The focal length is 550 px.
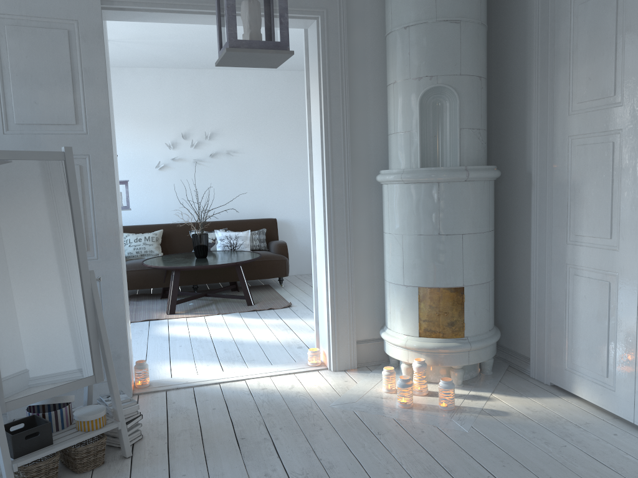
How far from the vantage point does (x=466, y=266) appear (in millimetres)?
3300

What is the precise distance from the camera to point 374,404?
10.4ft

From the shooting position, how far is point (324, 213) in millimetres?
3670

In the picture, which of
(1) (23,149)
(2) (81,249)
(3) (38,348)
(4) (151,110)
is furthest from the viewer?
(4) (151,110)

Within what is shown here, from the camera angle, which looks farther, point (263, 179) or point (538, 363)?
point (263, 179)

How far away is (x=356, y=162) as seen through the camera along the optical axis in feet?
12.2

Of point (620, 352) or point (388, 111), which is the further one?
point (388, 111)

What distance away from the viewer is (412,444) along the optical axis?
2686 mm

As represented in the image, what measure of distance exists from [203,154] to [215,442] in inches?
202

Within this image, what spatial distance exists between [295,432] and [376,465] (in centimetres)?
52

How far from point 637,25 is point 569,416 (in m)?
1.97

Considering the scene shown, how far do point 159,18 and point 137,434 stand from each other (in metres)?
2.43

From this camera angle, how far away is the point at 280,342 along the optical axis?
14.8 ft

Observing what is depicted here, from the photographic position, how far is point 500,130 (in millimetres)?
3763

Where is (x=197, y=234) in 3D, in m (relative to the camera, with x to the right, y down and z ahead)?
(-1.35, -0.16, 6.14)

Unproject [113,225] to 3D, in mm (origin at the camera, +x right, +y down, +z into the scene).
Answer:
(-1203, -138, 3238)

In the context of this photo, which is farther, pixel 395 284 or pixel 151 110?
pixel 151 110

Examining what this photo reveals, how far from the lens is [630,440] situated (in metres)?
2.65

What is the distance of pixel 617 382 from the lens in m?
2.86

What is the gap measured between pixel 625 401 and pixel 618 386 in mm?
76

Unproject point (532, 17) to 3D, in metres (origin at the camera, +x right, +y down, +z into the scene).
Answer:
(1.30, -1.42, 3.37)

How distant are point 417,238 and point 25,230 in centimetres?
209

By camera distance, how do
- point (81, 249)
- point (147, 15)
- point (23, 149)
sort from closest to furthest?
1. point (81, 249)
2. point (23, 149)
3. point (147, 15)
